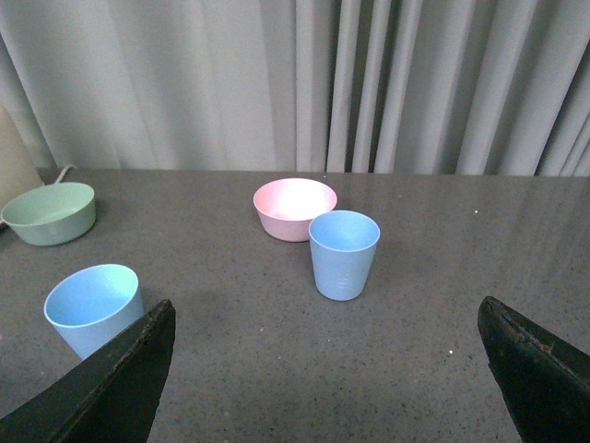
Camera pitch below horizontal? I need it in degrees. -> 33
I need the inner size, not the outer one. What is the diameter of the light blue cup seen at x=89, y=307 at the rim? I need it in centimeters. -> 7.0
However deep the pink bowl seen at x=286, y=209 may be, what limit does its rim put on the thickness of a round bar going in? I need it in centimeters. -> 10.9
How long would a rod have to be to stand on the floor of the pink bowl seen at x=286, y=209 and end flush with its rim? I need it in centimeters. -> 4.3
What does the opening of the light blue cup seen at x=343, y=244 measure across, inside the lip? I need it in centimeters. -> 7.3
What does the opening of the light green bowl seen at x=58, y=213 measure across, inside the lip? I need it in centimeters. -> 11.2
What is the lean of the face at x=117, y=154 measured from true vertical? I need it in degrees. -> 3
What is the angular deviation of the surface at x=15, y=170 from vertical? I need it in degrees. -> 1
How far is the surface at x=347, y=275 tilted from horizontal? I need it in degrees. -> 83
